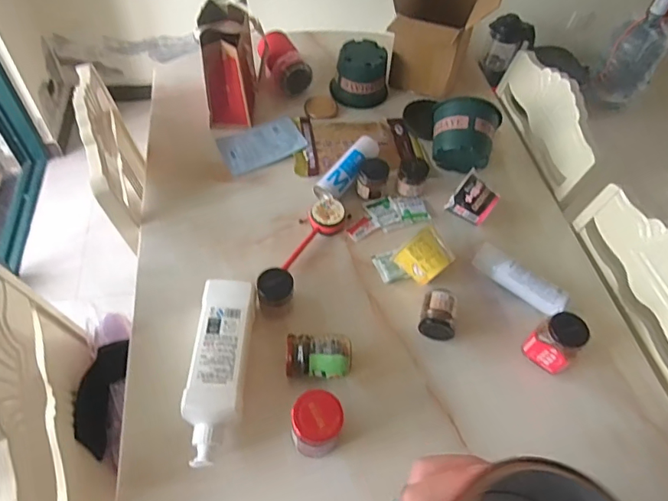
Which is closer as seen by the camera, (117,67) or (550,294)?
(550,294)

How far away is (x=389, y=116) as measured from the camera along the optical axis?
1090 mm

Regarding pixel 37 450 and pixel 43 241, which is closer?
pixel 37 450

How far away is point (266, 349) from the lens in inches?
30.21

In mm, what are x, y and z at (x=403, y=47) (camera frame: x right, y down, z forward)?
(158, -461, 1074)

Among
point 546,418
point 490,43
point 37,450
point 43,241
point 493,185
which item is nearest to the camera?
point 37,450

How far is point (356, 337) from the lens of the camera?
2.586 ft

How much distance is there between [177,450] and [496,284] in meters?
0.584

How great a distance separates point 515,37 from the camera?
191.1 centimetres

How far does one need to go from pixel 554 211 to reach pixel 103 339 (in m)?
0.928

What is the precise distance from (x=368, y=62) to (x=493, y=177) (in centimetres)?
44.6

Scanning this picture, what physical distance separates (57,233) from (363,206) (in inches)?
52.36

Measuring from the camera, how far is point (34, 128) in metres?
1.813

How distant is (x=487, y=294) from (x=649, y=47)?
1955 millimetres

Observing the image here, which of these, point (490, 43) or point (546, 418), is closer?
point (546, 418)

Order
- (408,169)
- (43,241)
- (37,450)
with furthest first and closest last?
(43,241), (408,169), (37,450)

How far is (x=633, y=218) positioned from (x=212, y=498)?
810 mm

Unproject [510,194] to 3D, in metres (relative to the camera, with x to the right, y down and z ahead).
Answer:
(0.434, -0.138, 1.178)

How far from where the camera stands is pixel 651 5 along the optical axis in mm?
1996

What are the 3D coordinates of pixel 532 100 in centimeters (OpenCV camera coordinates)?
(44.0, -33.2, 105.7)

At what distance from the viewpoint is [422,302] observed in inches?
32.22

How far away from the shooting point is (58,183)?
6.104 feet

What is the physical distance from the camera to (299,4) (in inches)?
96.42
